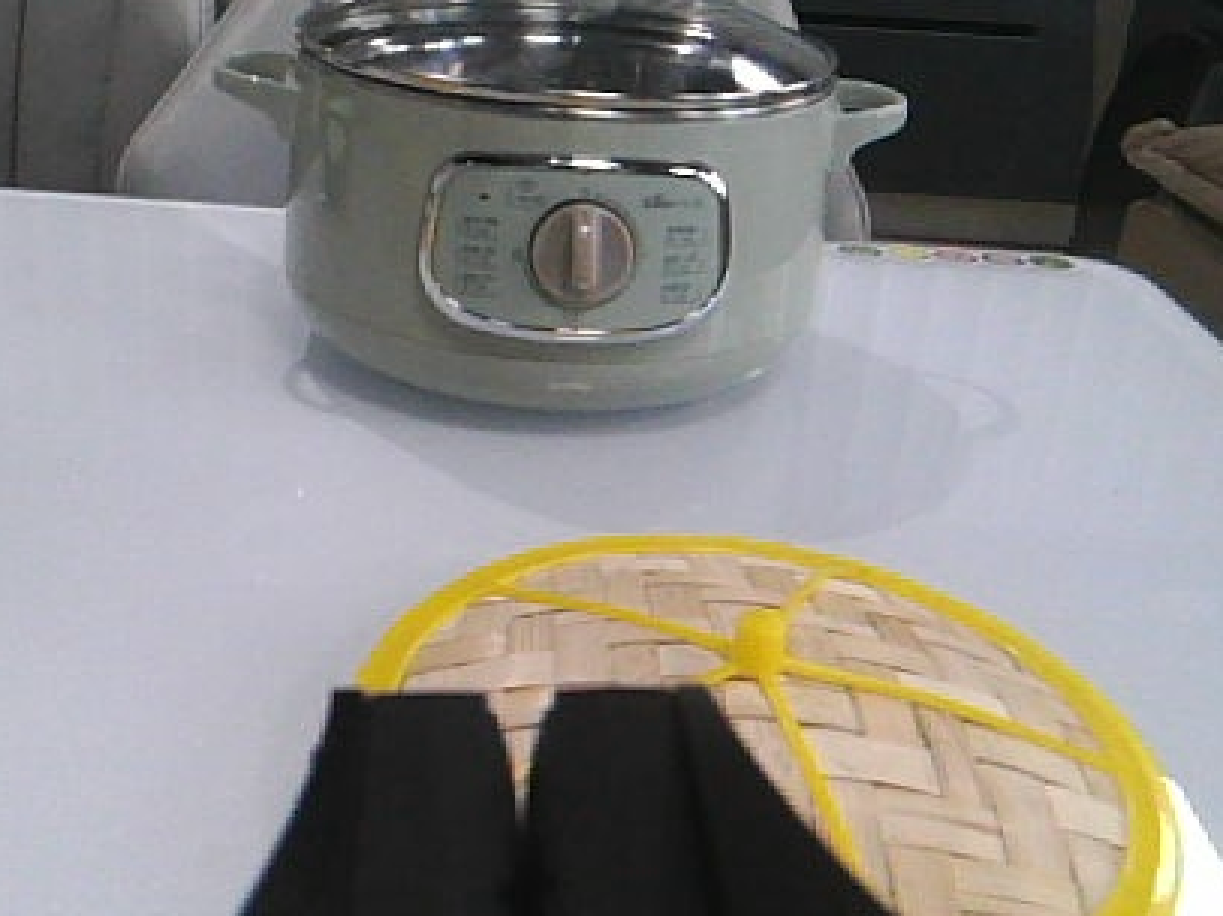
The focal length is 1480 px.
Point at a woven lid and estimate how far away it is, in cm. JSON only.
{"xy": [986, 793], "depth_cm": 37.0}
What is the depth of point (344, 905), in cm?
8.8
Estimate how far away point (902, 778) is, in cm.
36.8
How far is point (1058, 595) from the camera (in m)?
0.53
